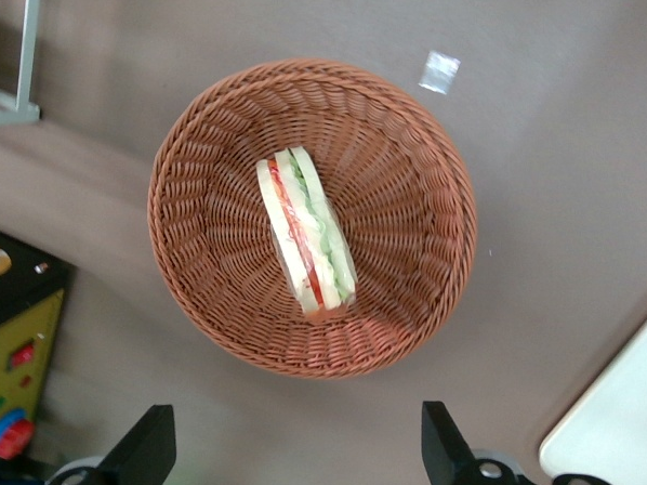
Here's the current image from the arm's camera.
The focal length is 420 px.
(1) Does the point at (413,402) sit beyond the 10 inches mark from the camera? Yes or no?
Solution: yes
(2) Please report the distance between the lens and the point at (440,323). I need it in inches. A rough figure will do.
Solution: 15 inches
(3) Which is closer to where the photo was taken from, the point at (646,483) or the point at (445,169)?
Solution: the point at (445,169)
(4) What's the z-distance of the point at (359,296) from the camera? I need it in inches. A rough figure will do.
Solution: 17 inches
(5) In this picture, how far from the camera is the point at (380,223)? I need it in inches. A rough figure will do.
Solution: 16 inches
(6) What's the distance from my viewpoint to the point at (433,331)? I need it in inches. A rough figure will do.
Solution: 15 inches
